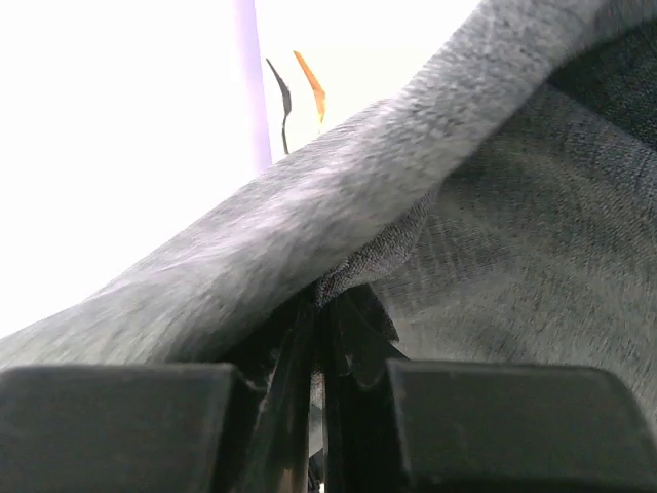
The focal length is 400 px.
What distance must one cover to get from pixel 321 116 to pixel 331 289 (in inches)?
9.61

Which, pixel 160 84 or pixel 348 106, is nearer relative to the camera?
pixel 348 106

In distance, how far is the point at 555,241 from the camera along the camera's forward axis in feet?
0.479

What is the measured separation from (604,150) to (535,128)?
23 mm

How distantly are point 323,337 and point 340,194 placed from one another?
0.037 m

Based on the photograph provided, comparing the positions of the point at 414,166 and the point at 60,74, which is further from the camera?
the point at 60,74

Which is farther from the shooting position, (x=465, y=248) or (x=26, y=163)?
(x=26, y=163)

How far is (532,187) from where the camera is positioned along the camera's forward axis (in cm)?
14.3

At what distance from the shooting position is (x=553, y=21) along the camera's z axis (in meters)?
0.103

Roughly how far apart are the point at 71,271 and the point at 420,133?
0.608 m

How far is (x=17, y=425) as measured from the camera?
2.7 centimetres

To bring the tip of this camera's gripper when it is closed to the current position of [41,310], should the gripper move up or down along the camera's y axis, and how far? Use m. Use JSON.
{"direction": "down", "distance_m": 0.069}

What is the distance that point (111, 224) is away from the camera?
21.78 inches

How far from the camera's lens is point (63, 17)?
0.424m

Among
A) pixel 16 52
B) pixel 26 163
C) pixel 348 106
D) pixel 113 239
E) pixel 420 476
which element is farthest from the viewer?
pixel 113 239

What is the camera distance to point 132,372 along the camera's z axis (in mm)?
30

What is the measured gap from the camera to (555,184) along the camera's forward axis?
5.33 inches

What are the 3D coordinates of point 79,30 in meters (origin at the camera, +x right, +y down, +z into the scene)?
(-0.288, -0.250, 0.435)

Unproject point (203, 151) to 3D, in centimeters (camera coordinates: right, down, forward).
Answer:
(-18.5, -14.2, 56.6)

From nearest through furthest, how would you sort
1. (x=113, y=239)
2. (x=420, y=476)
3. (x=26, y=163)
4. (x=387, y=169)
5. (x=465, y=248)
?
(x=420, y=476), (x=387, y=169), (x=465, y=248), (x=26, y=163), (x=113, y=239)

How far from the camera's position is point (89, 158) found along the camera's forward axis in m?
0.502

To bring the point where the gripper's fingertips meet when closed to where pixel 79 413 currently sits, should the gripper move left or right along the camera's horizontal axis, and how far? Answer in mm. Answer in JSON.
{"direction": "left", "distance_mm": 16}

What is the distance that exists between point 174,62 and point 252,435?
1.836 ft

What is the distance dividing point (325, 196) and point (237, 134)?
52.2 cm

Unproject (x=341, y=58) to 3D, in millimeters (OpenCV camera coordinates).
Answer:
(7, -134, 273)

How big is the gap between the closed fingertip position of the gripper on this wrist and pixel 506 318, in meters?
0.086

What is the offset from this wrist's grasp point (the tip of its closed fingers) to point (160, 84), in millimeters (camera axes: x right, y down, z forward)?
(-218, -232, 351)
